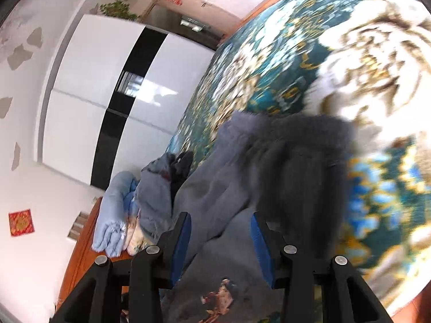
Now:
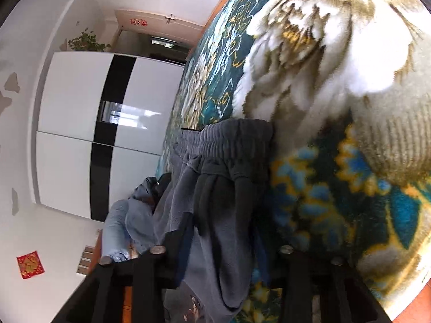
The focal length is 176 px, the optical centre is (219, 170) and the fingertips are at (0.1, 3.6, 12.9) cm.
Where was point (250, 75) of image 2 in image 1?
[328, 81]
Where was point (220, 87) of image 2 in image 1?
[283, 81]
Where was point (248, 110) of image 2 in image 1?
[327, 110]
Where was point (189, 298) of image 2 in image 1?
[217, 280]
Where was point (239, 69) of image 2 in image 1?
[311, 72]
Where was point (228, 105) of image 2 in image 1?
[298, 100]
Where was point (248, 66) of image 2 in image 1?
[325, 73]
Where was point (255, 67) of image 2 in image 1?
[334, 76]
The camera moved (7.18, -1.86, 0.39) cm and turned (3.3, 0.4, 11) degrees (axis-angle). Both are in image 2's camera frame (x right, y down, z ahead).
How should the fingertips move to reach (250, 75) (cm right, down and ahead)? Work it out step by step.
Match in image 1: (328, 81)
Lens distortion: too large to triangulate
Depth by eye ≈ 15.9 cm
Right of the camera ≈ 3.2 cm
Down from the camera ≈ -9.8 cm
Offset = (right, down, depth) - fingertips = (3.2, -9.8, 15.9) - (0.1, 3.6, 12.9) = (3.1, -13.4, 3.0) cm
Between the fingers? no
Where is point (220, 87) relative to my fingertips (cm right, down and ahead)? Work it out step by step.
Match in image 1: (283, 81)
Lens distortion: too large to triangulate
Depth by eye ≈ 25.3 cm
Right of the camera ≈ 0.2 cm
Down from the camera ≈ -13.0 cm
Offset = (right, down, depth) - fingertips = (0.2, -13.0, 25.3) - (0.1, 3.6, 12.9) = (0.1, -16.6, 12.4) cm
Between the fingers? no
